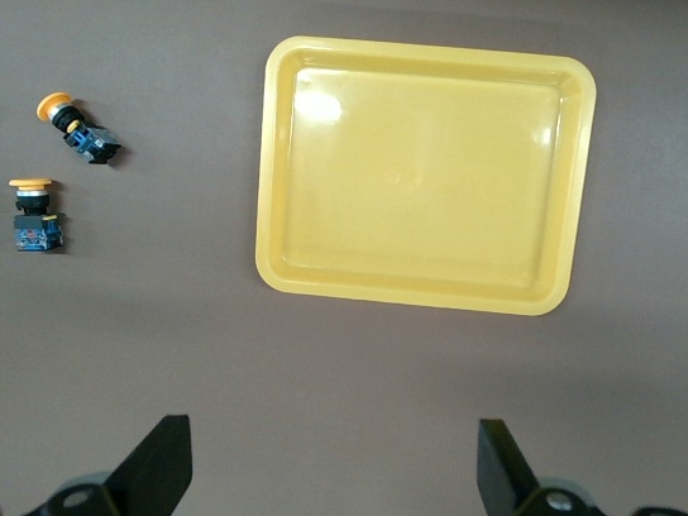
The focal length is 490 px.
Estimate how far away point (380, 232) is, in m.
0.54
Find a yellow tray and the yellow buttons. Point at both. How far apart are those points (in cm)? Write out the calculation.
Yellow tray: pixel (425, 175), depth: about 53.2 cm
Yellow buttons: pixel (36, 210), depth: about 53.6 cm
Gap across the image: about 43.1 cm
Depth gap = 53.6 - 53.2 = 0.4 cm
Total distance = sqrt(gap across the image^2 + depth gap^2) = sqrt(43.1^2 + 0.4^2) = 43.1 cm
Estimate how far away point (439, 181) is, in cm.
53.2
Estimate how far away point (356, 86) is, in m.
0.52
